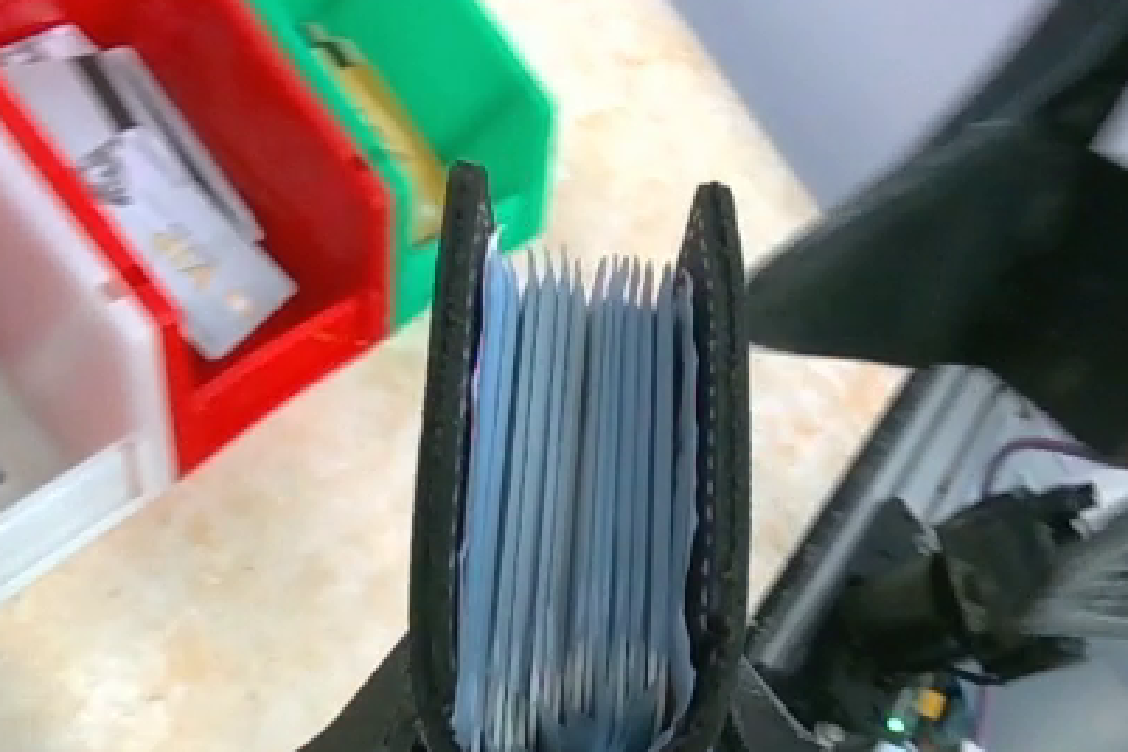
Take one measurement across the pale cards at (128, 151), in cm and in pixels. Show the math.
True size ≈ 13.6 cm
Edges: (42, 32), (256, 327)
Apparent size = √((256 − 42)² + (327 − 32)²) = 364 px
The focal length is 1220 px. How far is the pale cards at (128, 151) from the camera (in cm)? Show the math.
Depth = focal length × true size / apparent size = 1220 × 13.6 / 364 = 45.6 cm
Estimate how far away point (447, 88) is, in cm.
55.9
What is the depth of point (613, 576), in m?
0.108
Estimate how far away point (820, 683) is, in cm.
63.8
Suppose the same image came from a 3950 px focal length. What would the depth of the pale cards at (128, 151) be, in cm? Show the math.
Depth = focal length × true size / apparent size = 3950 × 13.6 / 364 = 147.6 cm
